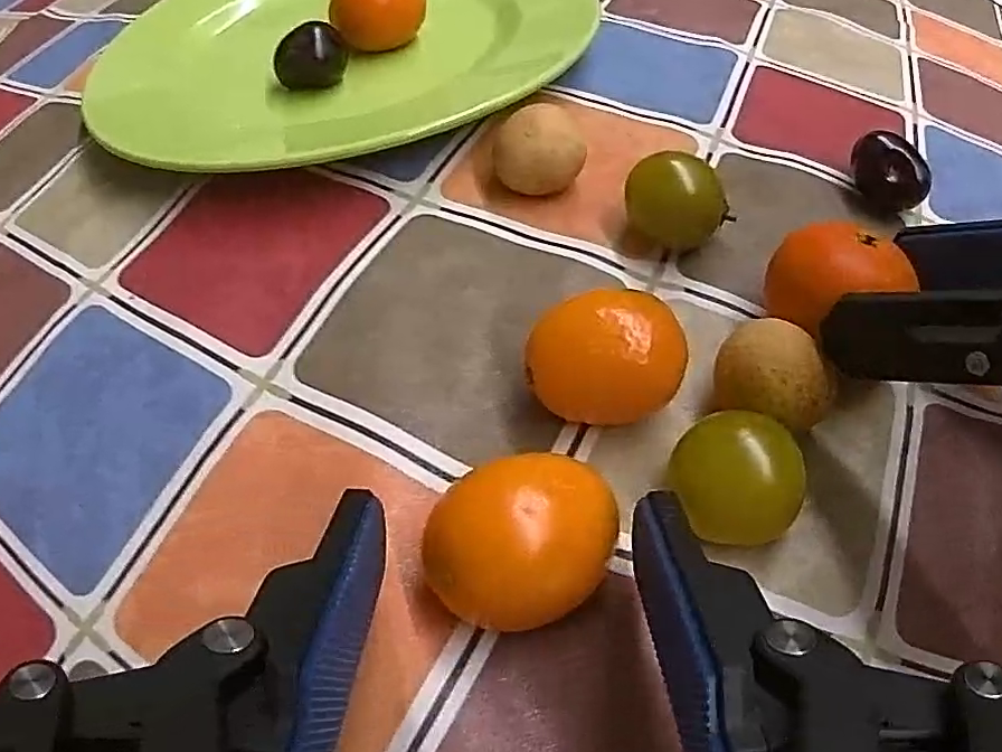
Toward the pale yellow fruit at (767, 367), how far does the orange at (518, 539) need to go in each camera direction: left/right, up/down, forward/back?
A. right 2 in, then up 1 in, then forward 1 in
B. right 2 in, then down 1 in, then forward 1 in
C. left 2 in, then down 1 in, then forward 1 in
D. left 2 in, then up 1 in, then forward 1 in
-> A
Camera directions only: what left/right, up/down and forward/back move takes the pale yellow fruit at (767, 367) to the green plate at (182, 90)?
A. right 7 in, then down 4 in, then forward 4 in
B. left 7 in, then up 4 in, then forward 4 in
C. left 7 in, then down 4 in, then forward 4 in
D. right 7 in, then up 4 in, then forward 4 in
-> B
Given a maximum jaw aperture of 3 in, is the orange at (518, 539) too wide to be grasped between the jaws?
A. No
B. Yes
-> A
